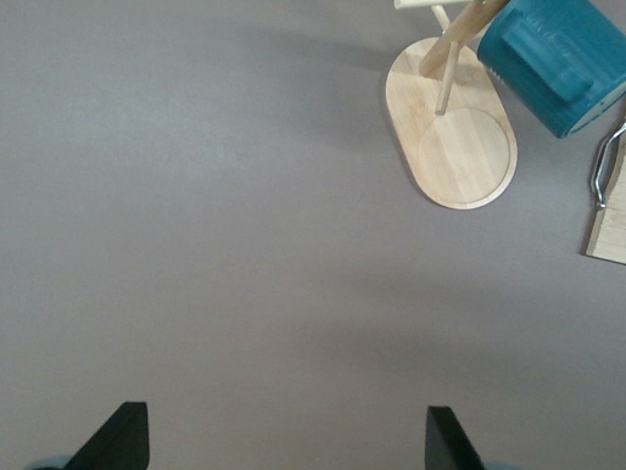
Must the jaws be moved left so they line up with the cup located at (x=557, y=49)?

nope

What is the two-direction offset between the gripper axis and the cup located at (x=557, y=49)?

Go 17.7 centimetres right and 19.1 centimetres up.

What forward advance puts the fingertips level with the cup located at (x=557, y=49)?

18.0 centimetres more.

